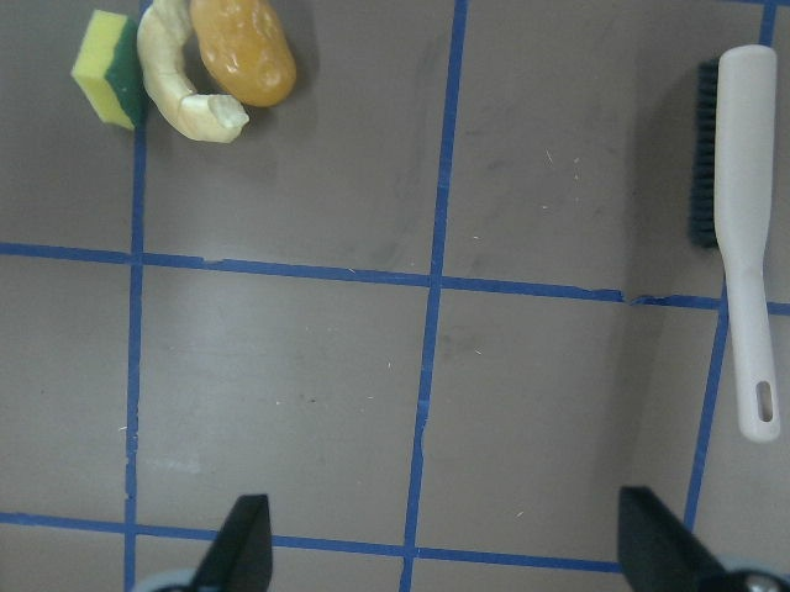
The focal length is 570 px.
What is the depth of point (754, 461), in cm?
48.3
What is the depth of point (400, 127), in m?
0.449
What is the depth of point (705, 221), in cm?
45.4
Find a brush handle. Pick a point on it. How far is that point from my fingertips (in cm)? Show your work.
Where the fingertips would meet: at (440, 504), depth: about 16.0 cm
Brush handle: at (747, 68), depth: about 39.2 cm
Forward = object depth - fingertip depth = 39.2 - 16.0 = 23.2 cm
Right of the fingertips: about 22.9 cm
Down from the fingertips: about -21.6 cm
Straight-line distance = sqrt(forward^2 + right^2 + down^2) = sqrt(23.2^2 + 22.9^2 + (-21.6)^2) = 39.1 cm
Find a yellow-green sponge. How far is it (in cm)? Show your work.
Position in the image: (105, 70)
Edges: (72, 75), (139, 66)
Size in pixels = sqrt((139 - 72)^2 + (75 - 66)^2) = 68 px
True size: about 4.8 cm
Distance from the camera = focal length * true size / size in pixels = 570 * 4.8 / 68 = 40.2 cm
